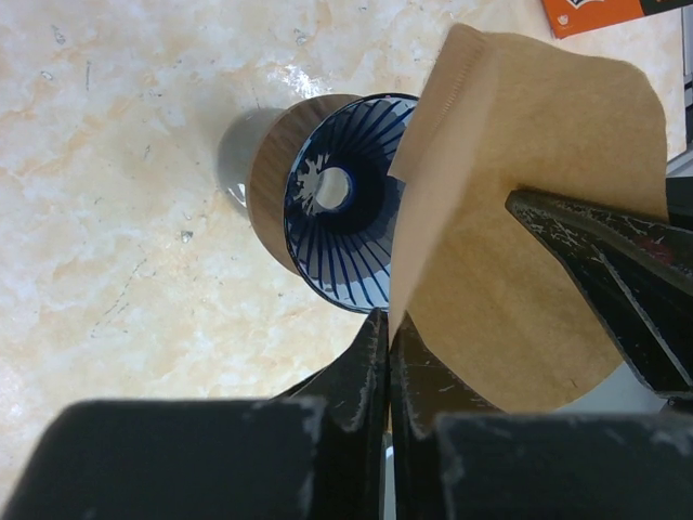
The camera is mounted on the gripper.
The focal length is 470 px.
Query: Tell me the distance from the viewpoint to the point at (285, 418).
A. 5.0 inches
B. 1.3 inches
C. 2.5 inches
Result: B. 1.3 inches
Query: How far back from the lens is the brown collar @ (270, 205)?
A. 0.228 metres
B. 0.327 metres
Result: A. 0.228 metres
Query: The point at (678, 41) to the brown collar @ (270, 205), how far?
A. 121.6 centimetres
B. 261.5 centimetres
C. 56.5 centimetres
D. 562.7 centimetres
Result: C. 56.5 centimetres
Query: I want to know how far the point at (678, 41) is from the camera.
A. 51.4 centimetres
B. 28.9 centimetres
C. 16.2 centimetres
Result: A. 51.4 centimetres
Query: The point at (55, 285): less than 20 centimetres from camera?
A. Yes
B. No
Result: B. No
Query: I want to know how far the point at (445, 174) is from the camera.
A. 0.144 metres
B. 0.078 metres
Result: A. 0.144 metres
